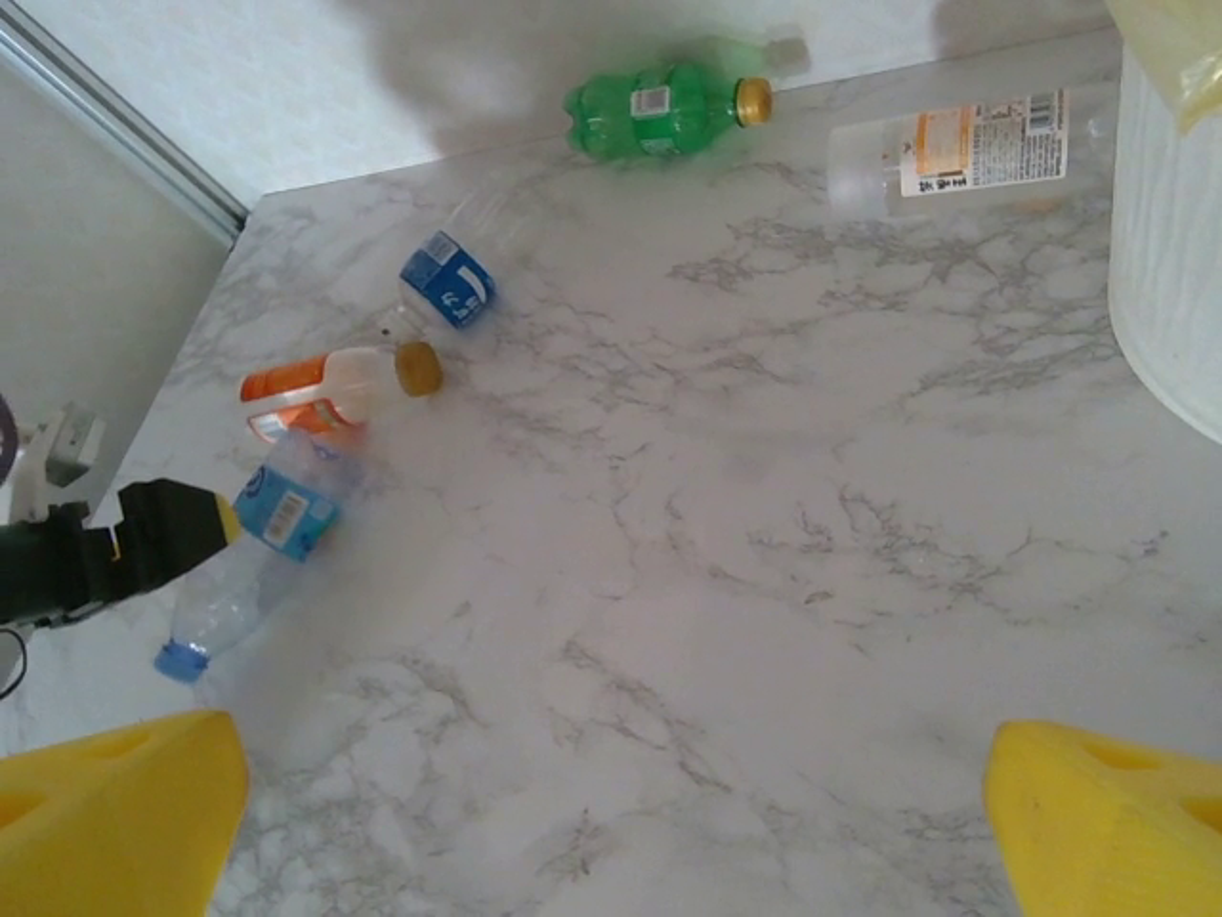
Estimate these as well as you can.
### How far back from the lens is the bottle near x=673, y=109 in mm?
536 millimetres

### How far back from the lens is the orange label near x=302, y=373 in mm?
581 millimetres

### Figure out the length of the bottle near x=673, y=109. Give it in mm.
155 millimetres

